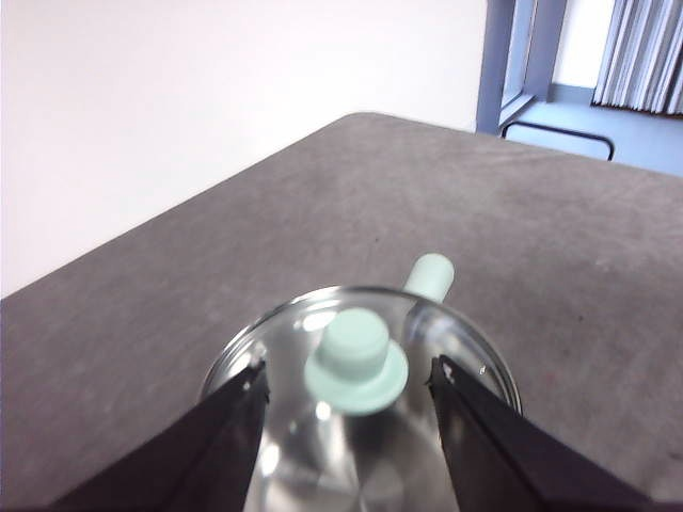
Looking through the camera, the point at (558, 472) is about 3 inches away.
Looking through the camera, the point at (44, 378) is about 18 inches away.
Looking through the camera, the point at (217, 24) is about 26 inches away.
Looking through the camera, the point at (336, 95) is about 35 inches away.
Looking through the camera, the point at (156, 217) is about 26 inches away.
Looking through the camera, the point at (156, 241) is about 24 inches away.
